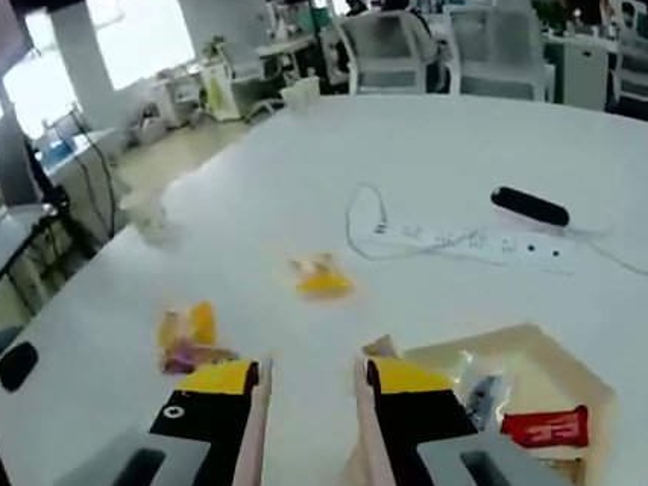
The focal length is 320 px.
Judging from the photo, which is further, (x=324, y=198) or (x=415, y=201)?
(x=324, y=198)

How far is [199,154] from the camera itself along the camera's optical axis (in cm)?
303.1

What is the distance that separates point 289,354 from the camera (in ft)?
1.007

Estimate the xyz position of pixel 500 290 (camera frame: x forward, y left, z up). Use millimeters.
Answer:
(304, -188, -55)

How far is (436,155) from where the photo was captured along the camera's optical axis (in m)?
0.541

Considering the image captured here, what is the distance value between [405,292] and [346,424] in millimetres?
154

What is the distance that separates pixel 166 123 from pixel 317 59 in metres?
2.379

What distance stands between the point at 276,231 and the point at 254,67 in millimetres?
3368

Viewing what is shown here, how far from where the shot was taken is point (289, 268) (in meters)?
0.404

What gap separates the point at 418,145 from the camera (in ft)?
1.924

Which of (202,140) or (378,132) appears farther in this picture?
(202,140)

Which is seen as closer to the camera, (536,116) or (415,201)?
(415,201)

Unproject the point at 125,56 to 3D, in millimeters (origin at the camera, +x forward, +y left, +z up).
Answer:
(3513, 2984, 2711)

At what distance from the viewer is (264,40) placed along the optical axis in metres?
5.516

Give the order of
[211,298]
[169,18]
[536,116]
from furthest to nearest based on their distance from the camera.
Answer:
[169,18], [536,116], [211,298]

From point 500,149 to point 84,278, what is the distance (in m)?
0.812

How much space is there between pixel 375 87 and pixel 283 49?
194.0cm

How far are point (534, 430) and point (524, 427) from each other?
0.035 feet

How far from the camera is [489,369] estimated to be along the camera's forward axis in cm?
23.0

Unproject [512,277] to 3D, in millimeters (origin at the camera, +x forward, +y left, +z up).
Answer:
(312, -209, -42)

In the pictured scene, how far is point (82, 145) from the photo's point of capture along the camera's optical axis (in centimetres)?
171.2

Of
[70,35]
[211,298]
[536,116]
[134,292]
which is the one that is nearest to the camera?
[211,298]

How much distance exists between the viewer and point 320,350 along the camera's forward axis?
304 mm
